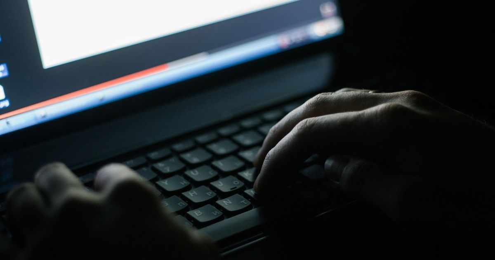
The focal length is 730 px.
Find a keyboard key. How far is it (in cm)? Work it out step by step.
Position in the image: (206, 215)
Edge pixels: (188, 215), (222, 214)
Apparent size = sqrt((222 - 188)^2 + (215 - 214)^2) = 34 px
Physical size: about 1.6 cm
Distance from the camera = focal length * physical size / apparent size = 730 * 1.6 / 34 = 34.4 cm
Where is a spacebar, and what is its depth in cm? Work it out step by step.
Position in the image: (237, 224)
Edge pixels: (201, 230), (268, 213)
Apparent size = sqrt((268 - 201)^2 + (230 - 213)^2) = 69 px
Physical size: about 3.2 cm
Distance from the camera = focal length * physical size / apparent size = 730 * 3.2 / 69 = 33.9 cm
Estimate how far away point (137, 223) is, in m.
0.280
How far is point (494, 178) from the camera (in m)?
0.336
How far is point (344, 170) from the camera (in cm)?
35.3
